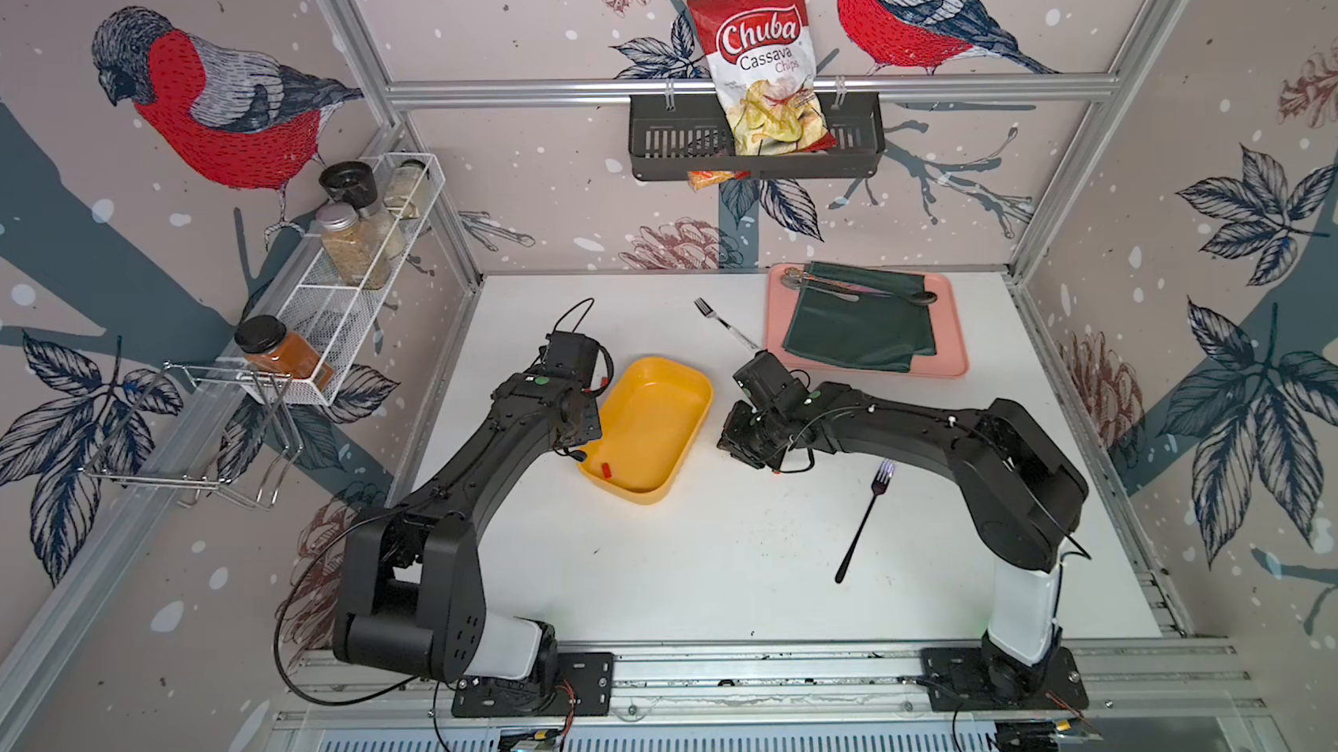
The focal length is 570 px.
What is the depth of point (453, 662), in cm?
43.7
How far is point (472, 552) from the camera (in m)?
0.45
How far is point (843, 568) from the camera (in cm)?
84.3
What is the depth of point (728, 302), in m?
1.17
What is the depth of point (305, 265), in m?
0.74
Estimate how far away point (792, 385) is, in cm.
75.0
